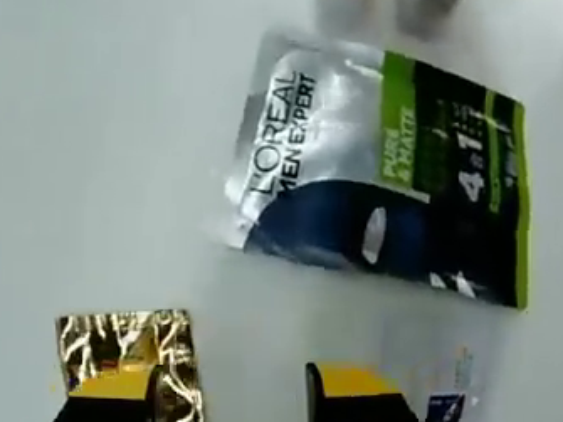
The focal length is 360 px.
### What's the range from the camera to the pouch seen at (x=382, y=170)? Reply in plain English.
156 mm from the camera.

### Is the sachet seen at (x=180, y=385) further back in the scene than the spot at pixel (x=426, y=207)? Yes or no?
No.

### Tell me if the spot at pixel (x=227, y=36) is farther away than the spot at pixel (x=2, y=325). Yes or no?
Yes.

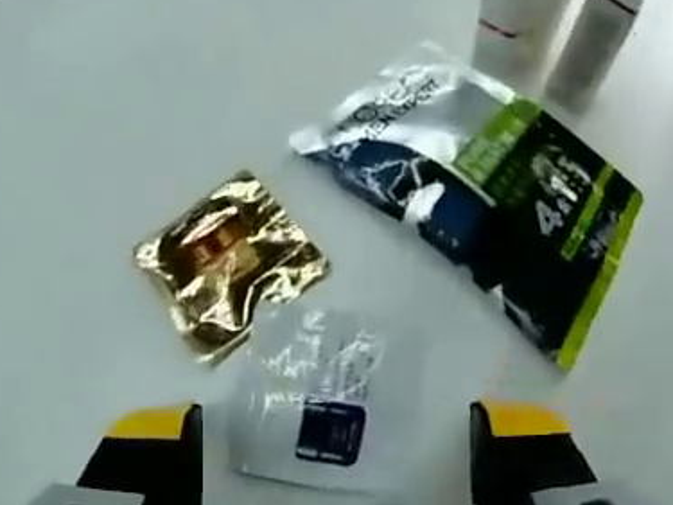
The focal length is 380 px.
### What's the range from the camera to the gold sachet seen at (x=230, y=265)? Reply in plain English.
148 mm from the camera.

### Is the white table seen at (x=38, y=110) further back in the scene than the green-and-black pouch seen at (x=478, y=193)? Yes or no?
Yes.

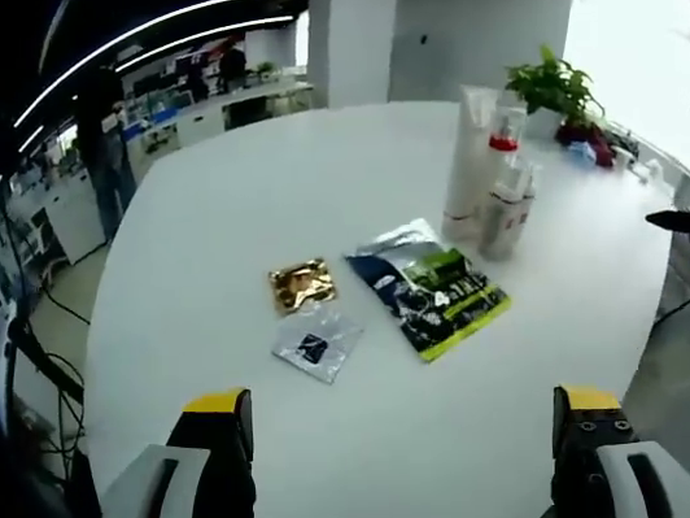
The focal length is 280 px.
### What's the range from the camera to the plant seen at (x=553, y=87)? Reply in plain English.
595 mm from the camera.

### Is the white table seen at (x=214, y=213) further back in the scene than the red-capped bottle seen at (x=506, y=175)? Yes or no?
Yes.

